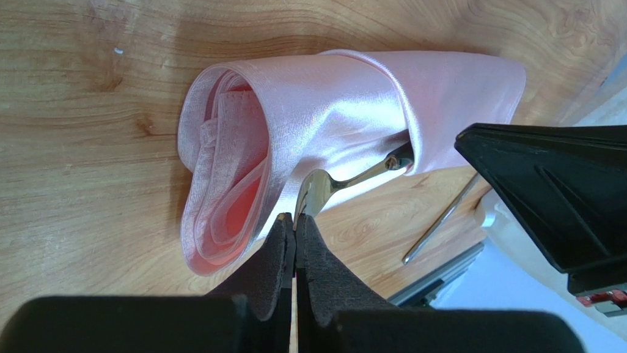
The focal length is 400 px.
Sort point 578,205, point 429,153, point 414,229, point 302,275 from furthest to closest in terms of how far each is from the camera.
point 414,229 → point 429,153 → point 578,205 → point 302,275

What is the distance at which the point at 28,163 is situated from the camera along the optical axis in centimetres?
10.6

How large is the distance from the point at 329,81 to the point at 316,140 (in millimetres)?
22

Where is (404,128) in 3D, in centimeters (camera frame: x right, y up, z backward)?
(4.4, 2.4, -19.5)

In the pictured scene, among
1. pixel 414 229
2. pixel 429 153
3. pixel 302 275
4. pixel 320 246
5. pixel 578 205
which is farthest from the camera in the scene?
pixel 414 229

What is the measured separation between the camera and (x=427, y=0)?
189 millimetres

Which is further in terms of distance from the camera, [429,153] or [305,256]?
[429,153]

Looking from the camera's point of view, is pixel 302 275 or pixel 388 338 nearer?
pixel 388 338

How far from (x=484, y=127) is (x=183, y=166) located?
14.0 centimetres

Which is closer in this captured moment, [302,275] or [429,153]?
[302,275]

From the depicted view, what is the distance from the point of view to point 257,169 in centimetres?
15.1

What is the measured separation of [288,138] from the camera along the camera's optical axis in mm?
128

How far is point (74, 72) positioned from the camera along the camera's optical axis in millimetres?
100

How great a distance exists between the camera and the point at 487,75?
0.852ft

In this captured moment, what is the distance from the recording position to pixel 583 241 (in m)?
0.190

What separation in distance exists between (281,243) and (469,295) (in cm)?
92.7

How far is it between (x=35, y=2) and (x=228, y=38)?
5.4 cm

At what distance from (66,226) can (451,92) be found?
7.96 inches

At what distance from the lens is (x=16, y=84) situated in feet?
0.303

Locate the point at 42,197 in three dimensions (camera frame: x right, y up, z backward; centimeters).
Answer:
(-8.1, -0.6, -11.4)

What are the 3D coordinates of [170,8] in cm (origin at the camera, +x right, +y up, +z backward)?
(-4.0, 4.6, -10.8)

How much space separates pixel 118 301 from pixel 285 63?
0.112 meters

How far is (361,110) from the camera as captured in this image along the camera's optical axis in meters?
0.156
